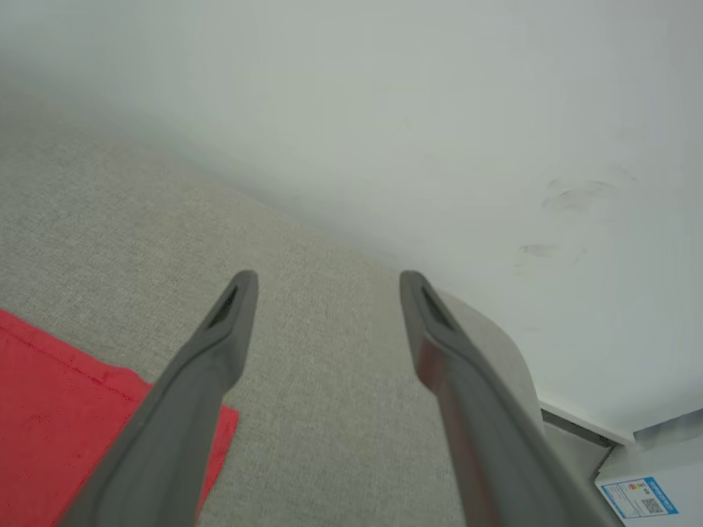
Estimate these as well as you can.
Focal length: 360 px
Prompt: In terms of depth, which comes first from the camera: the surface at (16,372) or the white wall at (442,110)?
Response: That would be the surface at (16,372).

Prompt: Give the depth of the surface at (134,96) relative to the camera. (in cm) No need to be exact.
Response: Maybe 49 cm.

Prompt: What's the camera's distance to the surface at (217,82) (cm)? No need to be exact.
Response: Close to 46 cm.

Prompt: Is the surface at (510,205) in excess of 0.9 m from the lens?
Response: no

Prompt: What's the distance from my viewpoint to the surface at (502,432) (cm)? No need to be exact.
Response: Somewhere near 6 cm.

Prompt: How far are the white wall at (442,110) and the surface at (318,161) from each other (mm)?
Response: Roughly 176 mm.

